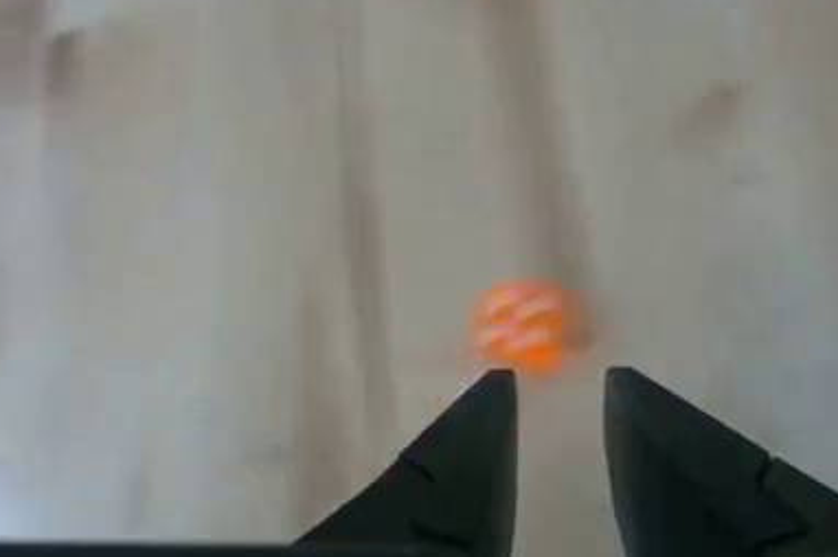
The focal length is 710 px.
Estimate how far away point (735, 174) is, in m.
0.142
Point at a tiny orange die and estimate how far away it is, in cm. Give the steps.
Position in the image: (525, 325)
Edge pixels: (472, 323), (566, 330)
Size in pixels = sqrt((566 - 472)^2 + (330 - 323)^2) = 94 px
Real size: about 1.9 cm
Depth = focal length * real size / size in pixels = 710 * 1.9 / 94 = 14.4 cm
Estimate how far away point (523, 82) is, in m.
0.158
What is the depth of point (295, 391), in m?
0.149
